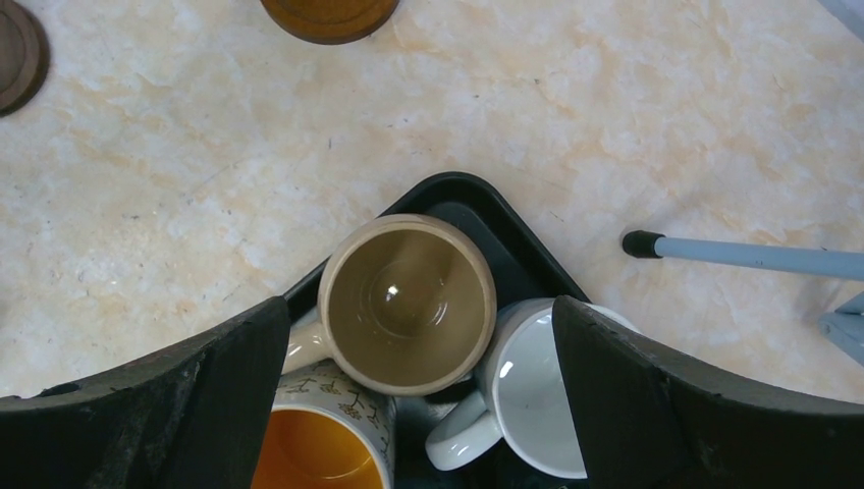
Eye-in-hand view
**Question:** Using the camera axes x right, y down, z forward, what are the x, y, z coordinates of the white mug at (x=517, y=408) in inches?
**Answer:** 1.7, 3.3, 9.1

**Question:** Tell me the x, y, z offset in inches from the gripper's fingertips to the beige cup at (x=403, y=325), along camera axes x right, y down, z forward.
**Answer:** -0.6, 1.3, 5.8

